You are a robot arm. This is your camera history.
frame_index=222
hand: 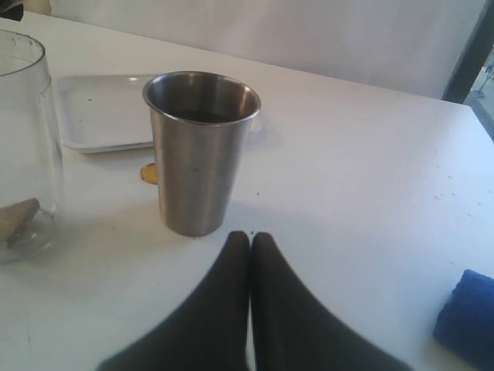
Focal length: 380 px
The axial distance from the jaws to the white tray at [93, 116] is 37.9 cm.
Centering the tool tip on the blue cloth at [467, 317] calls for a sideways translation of 15.9 cm right.
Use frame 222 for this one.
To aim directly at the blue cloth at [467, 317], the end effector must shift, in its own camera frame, down.
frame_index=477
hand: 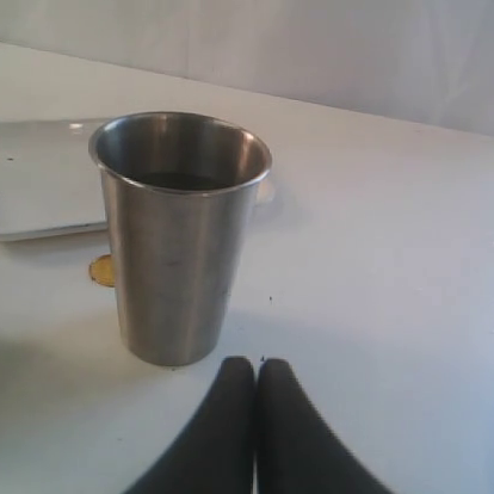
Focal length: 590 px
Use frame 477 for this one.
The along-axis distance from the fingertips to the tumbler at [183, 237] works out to 15.4 cm.
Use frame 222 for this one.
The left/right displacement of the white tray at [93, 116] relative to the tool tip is 19.0 cm left.
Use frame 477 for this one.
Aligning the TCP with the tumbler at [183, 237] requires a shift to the left.
